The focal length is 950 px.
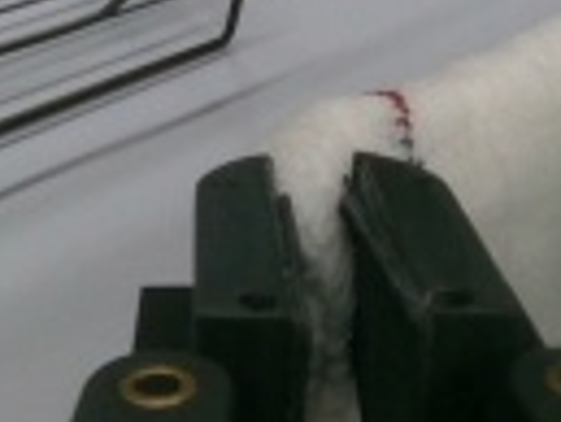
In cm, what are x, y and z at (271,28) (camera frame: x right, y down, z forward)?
(-0.4, -7.2, 37.1)

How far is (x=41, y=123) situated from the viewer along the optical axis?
0.306 metres

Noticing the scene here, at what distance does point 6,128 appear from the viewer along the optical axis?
0.300 meters

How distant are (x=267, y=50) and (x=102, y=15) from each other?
0.064m

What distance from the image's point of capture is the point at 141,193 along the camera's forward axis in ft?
0.954

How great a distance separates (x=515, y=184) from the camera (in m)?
0.126

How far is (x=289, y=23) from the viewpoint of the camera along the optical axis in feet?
1.236

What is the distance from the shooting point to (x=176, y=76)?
338mm

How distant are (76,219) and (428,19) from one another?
18.9cm

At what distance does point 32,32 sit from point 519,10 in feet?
0.689

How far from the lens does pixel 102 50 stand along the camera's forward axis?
342mm

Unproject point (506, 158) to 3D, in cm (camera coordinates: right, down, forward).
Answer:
(2.9, -0.7, 12.4)

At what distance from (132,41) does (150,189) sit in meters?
0.080

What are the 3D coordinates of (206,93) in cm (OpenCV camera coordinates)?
(-2.7, -4.2, 33.4)

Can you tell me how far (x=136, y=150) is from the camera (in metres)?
0.306

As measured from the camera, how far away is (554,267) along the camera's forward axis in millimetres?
143
